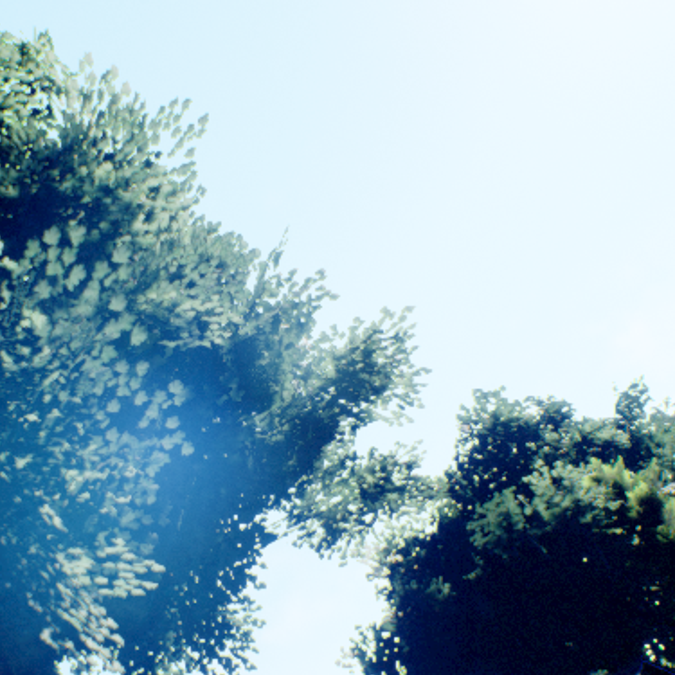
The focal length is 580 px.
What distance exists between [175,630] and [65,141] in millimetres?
23236

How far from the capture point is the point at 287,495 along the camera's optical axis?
90.8 ft

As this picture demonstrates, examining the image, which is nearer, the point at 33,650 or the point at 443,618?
the point at 33,650

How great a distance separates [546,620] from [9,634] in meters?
31.2

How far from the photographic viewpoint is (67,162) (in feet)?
66.3

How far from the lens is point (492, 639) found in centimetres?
3404

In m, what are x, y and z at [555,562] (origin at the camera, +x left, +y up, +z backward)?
(-13.30, -14.39, -37.68)

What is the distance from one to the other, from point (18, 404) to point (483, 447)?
40.7 meters

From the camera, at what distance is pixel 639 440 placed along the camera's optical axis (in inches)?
1941

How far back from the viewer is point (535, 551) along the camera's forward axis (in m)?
37.3

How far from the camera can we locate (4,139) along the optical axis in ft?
72.6

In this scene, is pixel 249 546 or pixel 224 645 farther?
pixel 224 645

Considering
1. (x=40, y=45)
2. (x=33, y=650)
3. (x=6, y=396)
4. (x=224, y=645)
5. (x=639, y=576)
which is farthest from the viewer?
(x=639, y=576)

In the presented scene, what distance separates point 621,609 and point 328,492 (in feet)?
62.0

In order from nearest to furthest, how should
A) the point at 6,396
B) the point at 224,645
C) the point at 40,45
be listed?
the point at 6,396, the point at 40,45, the point at 224,645

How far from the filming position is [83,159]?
62.7 feet

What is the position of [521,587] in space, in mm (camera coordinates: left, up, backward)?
(-11007, -15669, -36509)

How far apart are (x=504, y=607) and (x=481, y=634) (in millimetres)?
3215

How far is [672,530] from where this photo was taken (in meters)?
31.1

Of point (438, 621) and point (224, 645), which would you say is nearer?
point (224, 645)

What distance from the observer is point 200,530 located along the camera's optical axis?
21276 millimetres

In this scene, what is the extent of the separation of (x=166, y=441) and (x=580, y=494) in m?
28.8

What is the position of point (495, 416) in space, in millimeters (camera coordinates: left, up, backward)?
(-12510, -6879, -49832)
